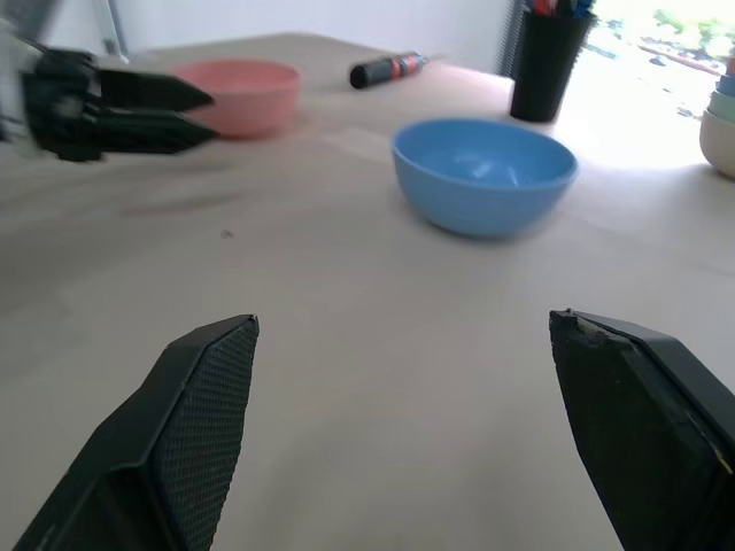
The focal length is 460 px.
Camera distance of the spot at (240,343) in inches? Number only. 3.6
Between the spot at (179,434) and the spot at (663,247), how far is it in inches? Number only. 14.3
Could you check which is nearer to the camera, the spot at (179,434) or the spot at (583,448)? spot at (179,434)
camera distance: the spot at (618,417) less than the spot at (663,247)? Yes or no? Yes
